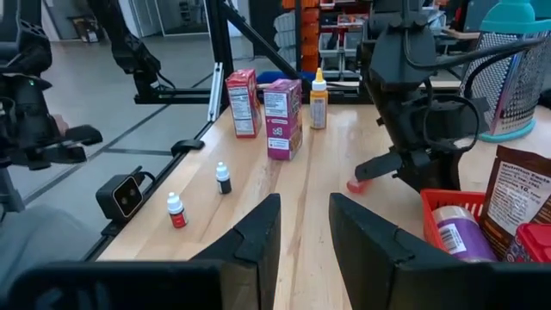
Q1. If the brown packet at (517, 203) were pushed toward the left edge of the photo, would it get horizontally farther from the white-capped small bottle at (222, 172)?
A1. no

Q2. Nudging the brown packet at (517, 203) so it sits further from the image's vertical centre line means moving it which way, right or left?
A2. right

